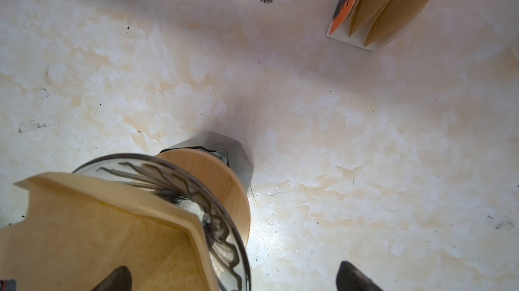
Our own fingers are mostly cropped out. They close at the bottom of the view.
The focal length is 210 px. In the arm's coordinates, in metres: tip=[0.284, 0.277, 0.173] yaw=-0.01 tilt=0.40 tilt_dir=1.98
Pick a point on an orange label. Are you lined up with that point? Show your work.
Orange label: at (347, 5)
Going straight down, the gripper lands at: (231, 272)
Gap right in the picture: about 0.084 m
Gap up in the picture: about 0.166 m
Picture right, in the arm's axes = (cos(yaw), sin(yaw)) = (cos(-0.01), sin(-0.01)) = (1.000, -0.010)
Picture up, in the arm's axes = (-sin(yaw), cos(yaw)) = (0.010, 1.000)
Move = gap right * picture right + gap up * picture up = 0.084 * (1.000, -0.010) + 0.166 * (0.010, 1.000) = (0.086, 0.165) m
Target = tip + move = (0.284, 0.277) + (0.086, 0.165) = (0.370, 0.442) m
Distance to move = sqrt(0.086^2 + 0.165^2) = 0.186 m
Lined up (within 0.02 m)? 0.186 >= 0.02, so no
